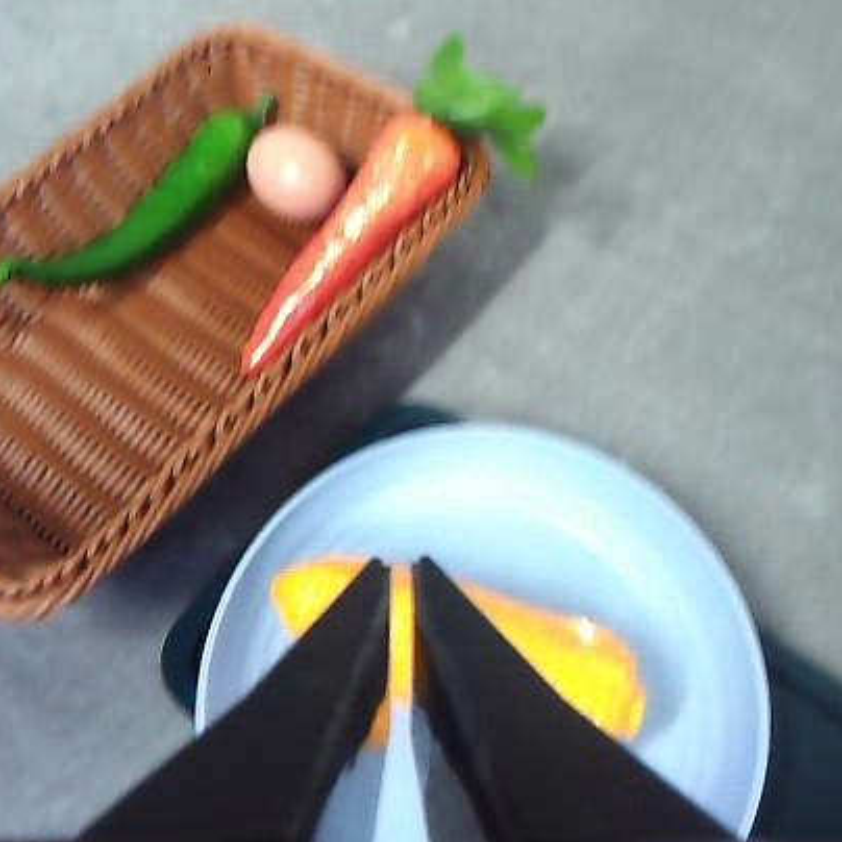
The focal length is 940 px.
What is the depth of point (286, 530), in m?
0.372
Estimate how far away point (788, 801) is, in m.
0.325
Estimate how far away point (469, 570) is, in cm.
38.0
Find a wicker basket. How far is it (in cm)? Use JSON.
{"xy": [26, 426], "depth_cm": 43.5}
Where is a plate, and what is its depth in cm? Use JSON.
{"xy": [526, 513], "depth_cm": 38.7}
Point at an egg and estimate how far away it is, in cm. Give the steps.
Pixel: (299, 180)
Endpoints: (269, 209), (318, 136)
Span in pixels = sqrt((318 - 269)^2 + (209 - 136)^2) = 88 px
Actual span ≈ 4.4 cm
Depth = focal length * actual span / span in pixels = 940 * 4.4 / 88 = 47.0 cm
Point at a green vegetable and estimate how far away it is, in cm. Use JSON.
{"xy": [201, 174], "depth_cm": 48.2}
